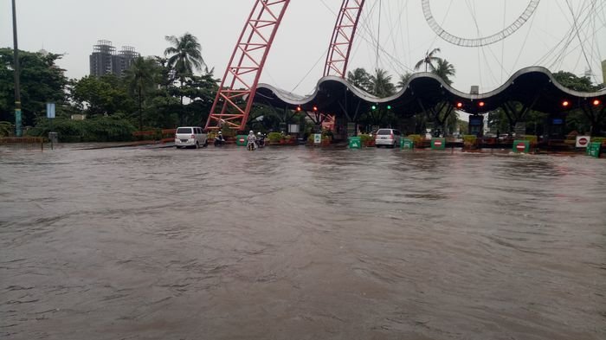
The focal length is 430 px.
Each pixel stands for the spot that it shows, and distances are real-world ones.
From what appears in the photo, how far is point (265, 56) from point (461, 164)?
29.0 m

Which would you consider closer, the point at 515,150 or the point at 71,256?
the point at 71,256

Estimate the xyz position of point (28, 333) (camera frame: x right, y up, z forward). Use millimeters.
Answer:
(-2352, -1400, 3713)

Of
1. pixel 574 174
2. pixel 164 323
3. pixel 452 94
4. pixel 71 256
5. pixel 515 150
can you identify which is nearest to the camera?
pixel 164 323

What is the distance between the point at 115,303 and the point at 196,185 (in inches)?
340

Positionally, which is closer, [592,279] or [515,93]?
[592,279]

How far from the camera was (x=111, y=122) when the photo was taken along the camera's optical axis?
43.1 m

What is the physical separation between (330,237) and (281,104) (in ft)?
148

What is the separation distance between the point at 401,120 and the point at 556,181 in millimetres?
41248

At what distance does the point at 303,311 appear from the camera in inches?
165

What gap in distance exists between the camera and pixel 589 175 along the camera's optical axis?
15.9m

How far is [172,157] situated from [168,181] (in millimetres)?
10827

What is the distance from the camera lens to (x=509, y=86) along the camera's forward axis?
35.9 meters

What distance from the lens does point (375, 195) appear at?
437 inches

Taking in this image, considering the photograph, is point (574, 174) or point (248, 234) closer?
point (248, 234)

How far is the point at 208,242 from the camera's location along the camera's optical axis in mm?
6574

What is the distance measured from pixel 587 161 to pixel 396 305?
76.3 feet

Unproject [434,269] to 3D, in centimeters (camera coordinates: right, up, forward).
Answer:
(162, -123, 535)

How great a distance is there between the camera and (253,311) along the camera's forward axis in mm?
4180

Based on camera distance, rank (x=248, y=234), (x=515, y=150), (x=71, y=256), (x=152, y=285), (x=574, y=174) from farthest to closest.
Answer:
(x=515, y=150)
(x=574, y=174)
(x=248, y=234)
(x=71, y=256)
(x=152, y=285)

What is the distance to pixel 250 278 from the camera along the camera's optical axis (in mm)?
5059

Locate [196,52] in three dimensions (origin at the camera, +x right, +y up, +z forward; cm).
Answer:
(-1343, 1479, 5450)

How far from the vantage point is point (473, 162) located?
21.8 meters
